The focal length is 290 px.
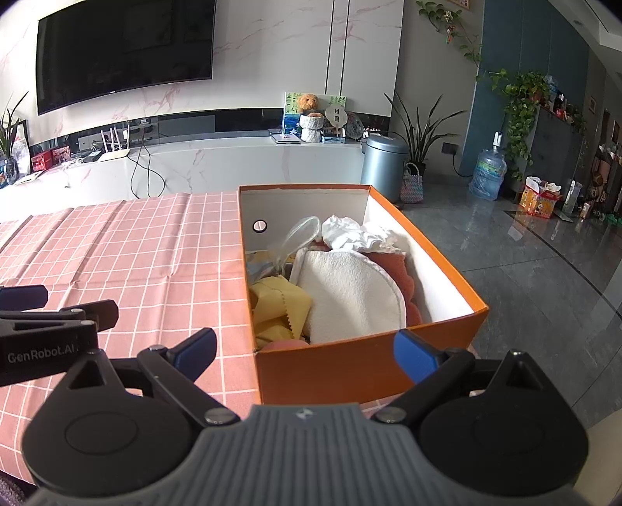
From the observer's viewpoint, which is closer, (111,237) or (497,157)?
(111,237)

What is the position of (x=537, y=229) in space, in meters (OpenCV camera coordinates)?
(1.771, -0.255, 1.714)

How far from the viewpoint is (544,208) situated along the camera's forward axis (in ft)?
6.325

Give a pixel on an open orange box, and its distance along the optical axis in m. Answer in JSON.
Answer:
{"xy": [358, 366], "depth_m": 0.214}

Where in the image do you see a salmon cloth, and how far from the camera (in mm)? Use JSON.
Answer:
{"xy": [396, 265], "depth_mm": 336}

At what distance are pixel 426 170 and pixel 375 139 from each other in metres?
0.869

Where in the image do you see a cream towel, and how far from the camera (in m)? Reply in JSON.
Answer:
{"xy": [350, 292], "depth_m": 0.285}

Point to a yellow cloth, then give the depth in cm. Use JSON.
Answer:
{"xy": [280, 307], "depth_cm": 27.0}

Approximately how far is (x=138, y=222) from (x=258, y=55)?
1404 mm

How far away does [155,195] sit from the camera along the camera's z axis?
4.834 feet

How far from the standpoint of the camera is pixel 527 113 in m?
1.661

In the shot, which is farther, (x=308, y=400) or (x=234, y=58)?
(x=234, y=58)

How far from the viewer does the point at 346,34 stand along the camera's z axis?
138.5cm

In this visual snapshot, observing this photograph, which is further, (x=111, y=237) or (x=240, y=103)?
(x=240, y=103)

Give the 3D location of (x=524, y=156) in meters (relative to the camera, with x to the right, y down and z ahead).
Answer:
(1.857, -0.908, 1.863)

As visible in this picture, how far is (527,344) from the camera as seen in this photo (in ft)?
2.731

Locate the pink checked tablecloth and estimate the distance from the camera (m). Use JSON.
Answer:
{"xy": [147, 265], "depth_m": 0.425}

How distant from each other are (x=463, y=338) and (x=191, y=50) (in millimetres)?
1722

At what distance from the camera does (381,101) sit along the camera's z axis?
1.701 meters

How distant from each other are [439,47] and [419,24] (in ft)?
0.758

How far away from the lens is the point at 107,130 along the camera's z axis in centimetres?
136.3

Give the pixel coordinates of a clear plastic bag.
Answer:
(295, 237)

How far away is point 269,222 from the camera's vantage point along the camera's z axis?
1.476 ft
